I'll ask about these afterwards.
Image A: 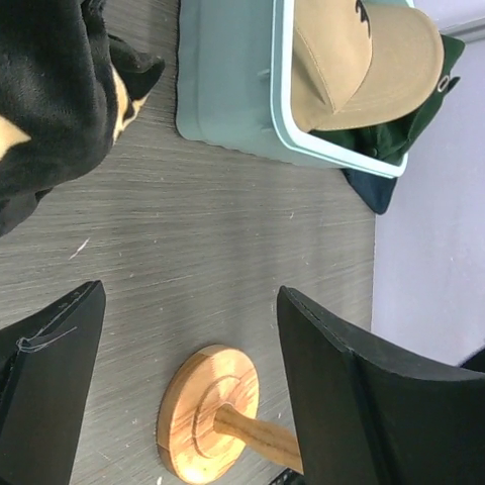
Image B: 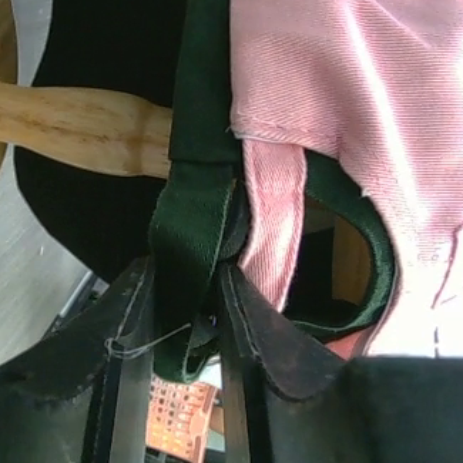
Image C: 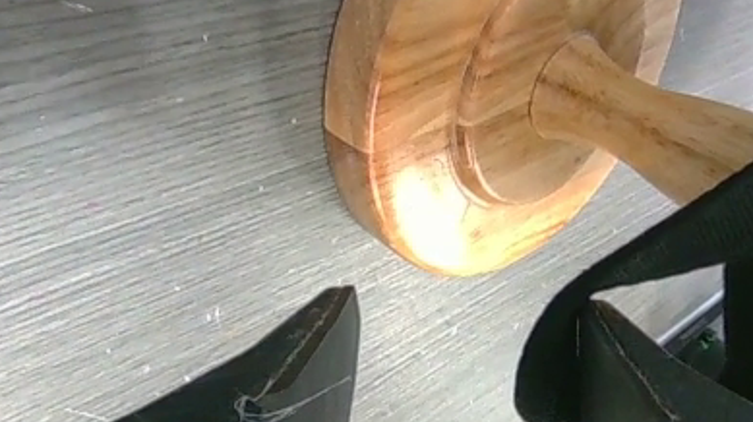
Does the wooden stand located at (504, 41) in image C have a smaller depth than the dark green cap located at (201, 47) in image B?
no
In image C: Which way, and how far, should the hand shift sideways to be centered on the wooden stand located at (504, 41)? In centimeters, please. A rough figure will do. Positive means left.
-1
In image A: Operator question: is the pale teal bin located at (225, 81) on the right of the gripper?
yes
